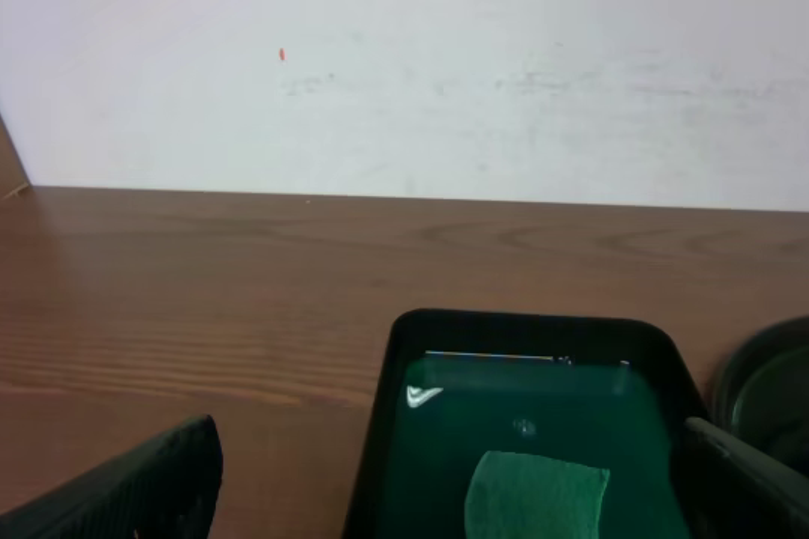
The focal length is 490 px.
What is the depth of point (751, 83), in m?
0.541
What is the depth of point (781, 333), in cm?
37.0
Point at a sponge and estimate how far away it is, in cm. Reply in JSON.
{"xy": [541, 494], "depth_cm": 23.4}
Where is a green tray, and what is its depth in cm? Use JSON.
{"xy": [534, 367], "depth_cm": 34.7}
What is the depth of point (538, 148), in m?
0.584
